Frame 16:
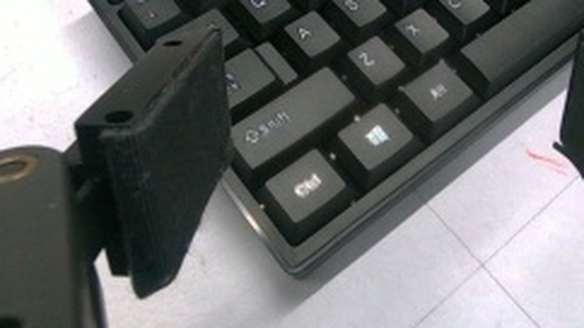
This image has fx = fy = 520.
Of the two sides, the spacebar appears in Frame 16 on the right.
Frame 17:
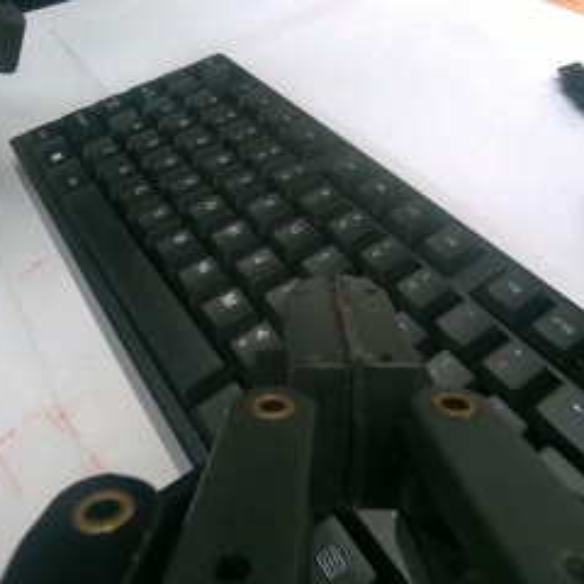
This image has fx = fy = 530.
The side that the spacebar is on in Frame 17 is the left.
